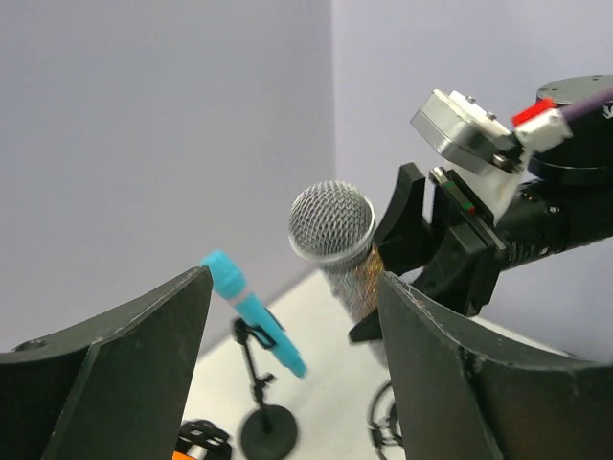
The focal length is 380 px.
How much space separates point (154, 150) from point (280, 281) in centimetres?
51.5

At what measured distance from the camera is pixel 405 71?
0.82 meters

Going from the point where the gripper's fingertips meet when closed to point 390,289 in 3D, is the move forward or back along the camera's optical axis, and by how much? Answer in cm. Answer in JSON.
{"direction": "back", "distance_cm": 2.3}

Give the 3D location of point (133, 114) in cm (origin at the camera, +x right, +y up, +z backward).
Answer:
(-27.9, 19.5, -60.9)

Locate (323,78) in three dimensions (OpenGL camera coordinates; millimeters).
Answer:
(46, 382, -918)

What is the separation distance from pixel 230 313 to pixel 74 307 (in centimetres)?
37.1

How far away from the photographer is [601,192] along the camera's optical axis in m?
0.24

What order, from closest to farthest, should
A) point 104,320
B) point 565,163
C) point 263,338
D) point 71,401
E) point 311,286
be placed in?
point 71,401, point 104,320, point 565,163, point 263,338, point 311,286

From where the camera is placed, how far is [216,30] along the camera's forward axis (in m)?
0.67

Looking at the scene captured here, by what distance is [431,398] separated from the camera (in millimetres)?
84

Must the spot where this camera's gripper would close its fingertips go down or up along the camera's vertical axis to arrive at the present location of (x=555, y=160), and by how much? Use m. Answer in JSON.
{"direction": "up", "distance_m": 0.063}

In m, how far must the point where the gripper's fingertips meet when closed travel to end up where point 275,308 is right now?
0.88

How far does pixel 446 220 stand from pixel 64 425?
229 millimetres

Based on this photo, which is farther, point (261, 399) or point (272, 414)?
point (272, 414)

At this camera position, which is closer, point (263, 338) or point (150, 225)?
point (263, 338)

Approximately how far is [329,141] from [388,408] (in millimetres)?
660

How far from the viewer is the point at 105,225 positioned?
0.63 m

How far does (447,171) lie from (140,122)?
54.1cm

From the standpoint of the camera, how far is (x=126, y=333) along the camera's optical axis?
0.274 ft

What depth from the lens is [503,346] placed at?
0.250ft

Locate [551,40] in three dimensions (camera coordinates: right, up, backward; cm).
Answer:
(42.1, 33.0, -63.5)

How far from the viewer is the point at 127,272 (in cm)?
68.8

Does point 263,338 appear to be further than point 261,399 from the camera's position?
No

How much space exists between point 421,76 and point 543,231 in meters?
0.66

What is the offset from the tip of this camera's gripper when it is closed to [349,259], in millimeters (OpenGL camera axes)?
(31, 2, -73)

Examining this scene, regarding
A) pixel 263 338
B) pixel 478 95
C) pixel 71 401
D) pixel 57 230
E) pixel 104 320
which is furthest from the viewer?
pixel 478 95

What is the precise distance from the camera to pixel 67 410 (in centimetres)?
6.3
